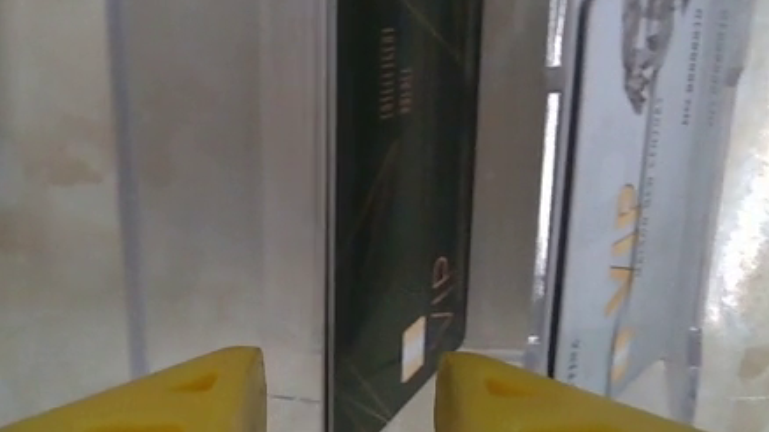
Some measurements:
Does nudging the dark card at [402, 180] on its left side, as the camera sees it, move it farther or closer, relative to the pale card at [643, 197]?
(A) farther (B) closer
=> B
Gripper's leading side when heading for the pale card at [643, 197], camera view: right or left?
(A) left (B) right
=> B
